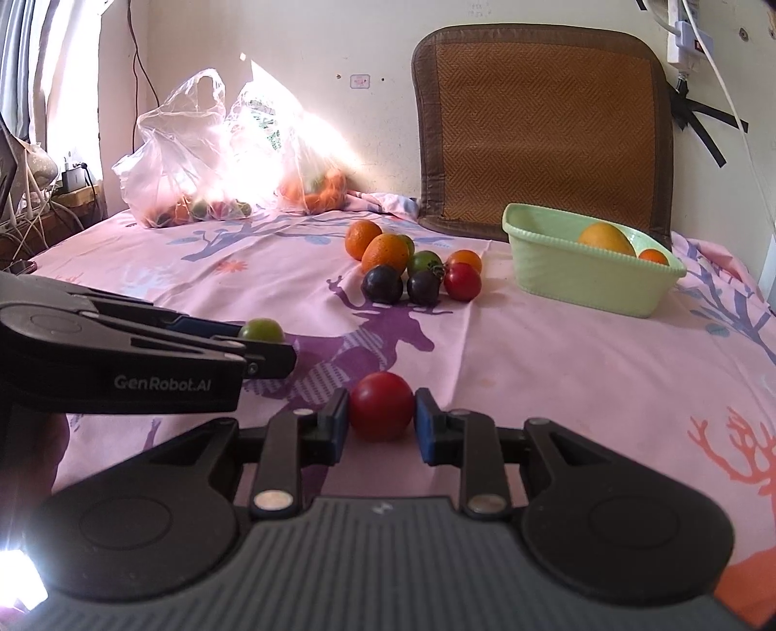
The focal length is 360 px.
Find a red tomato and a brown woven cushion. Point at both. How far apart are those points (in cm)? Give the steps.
Red tomato: pixel (382, 406), depth ~ 12.9 cm
Brown woven cushion: pixel (539, 126), depth ~ 42.4 cm
Gap across the image ~ 36.8 cm
Depth gap = 42.4 - 12.9 = 29.5 cm
Total distance = sqrt(gap across the image**2 + depth gap**2) = sqrt(36.8**2 + 29.5**2) = 47.2 cm
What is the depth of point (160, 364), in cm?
8.6
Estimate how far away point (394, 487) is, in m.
0.13
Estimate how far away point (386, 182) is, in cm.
56.5
